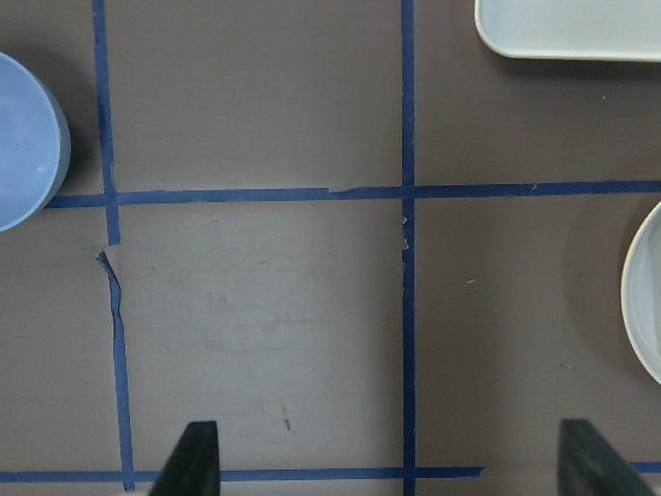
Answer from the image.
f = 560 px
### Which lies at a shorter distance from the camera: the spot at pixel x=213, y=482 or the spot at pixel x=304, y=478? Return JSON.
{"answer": "spot at pixel x=213, y=482"}

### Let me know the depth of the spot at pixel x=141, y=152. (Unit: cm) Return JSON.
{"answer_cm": 44.6}

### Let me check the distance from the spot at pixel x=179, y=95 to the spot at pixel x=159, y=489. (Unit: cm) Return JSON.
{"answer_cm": 37.5}

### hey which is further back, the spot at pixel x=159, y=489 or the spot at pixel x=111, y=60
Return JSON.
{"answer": "spot at pixel x=111, y=60"}

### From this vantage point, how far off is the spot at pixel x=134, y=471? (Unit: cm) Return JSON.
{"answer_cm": 48.3}

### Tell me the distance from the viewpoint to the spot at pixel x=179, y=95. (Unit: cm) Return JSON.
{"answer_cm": 43.9}

